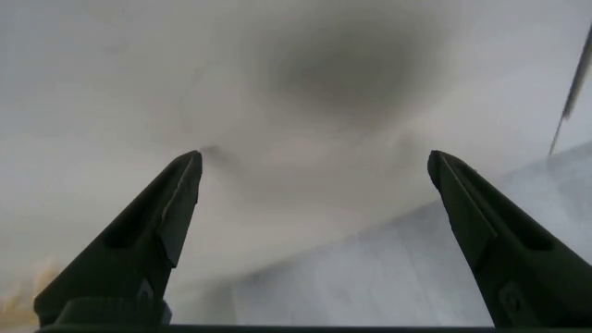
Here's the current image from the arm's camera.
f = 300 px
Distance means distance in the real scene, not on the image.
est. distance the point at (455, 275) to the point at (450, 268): 1.3 centimeters
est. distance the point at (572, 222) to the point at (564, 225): 1.0 centimeters
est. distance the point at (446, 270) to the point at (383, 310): 15.6 centimeters
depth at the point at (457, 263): 54.0 centimeters
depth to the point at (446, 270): 54.9 centimeters
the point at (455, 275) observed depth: 54.0 centimeters
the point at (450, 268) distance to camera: 54.5 centimeters
